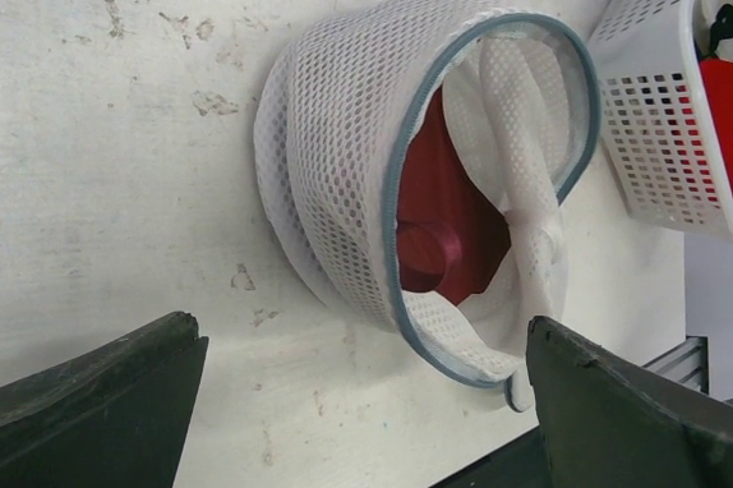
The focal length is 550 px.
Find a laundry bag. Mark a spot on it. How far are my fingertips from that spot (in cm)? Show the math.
Where the fingertips would meet: pixel (360, 325), depth ~ 14.9 cm
Laundry bag: pixel (445, 41), depth ~ 16.5 cm
Forward = object depth - fingertip depth = 16.5 - 14.9 = 1.6 cm
Right of the fingertips ~ 2.5 cm
Down from the fingertips ~ -8.3 cm
Total distance = sqrt(forward**2 + right**2 + down**2) = sqrt(1.6**2 + 2.5**2 + (-8.3)**2) = 8.8 cm
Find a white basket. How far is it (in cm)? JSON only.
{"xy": [659, 134], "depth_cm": 45.7}
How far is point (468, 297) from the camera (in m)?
0.300
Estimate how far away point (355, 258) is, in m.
0.196
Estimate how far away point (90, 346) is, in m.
0.211
